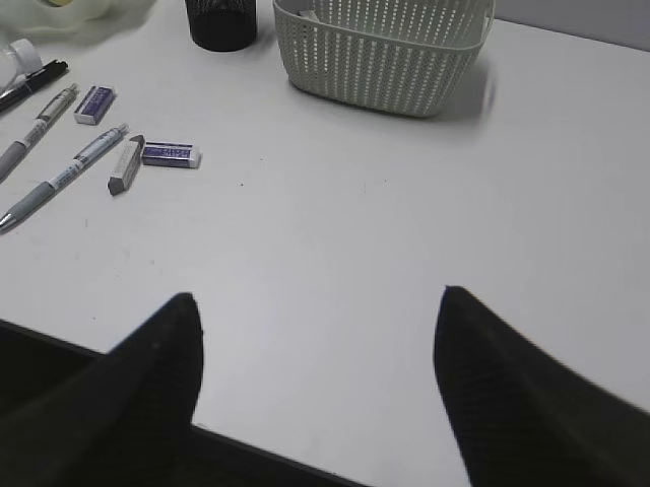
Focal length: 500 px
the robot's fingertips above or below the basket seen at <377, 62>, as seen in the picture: Below
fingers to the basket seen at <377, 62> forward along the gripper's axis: 38.1 cm
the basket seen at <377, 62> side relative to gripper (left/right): Right
